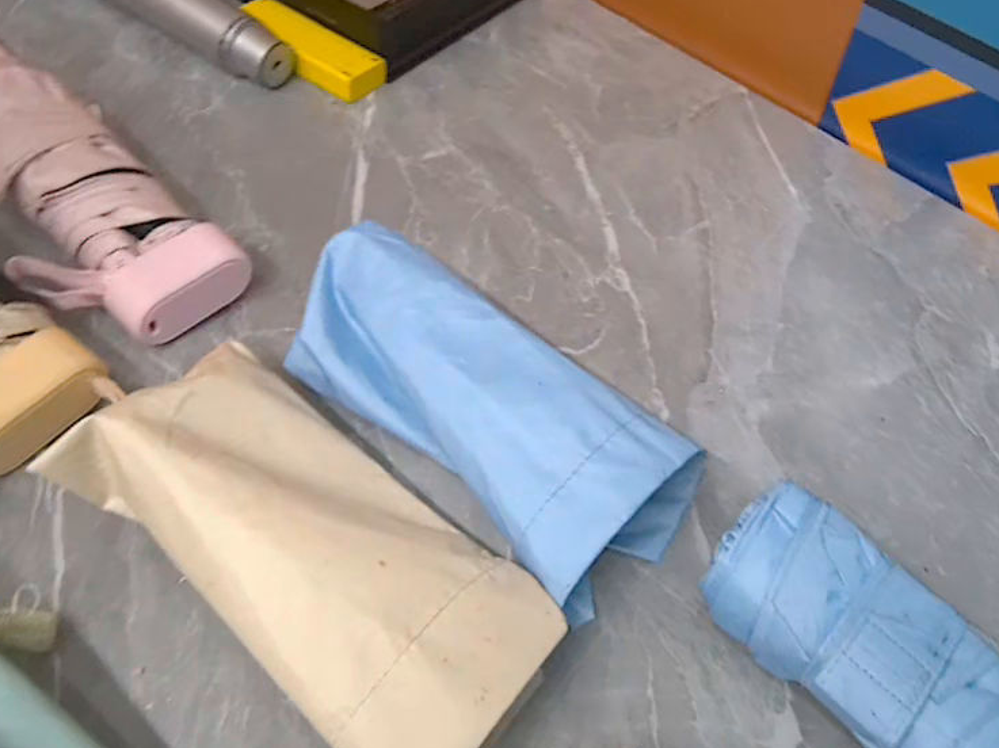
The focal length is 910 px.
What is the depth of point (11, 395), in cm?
32.3
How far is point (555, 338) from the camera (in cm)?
42.6
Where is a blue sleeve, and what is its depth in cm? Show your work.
Location: (414, 351)
Opposite edges: (321, 259), (659, 556)
Apparent size = √((659 - 321)² + (556 - 259)²) = 450 px
Physical size ≈ 17.5 cm
Depth = focal length × physical size / apparent size = 910 × 17.5 / 450 = 35.4 cm
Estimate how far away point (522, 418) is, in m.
0.337
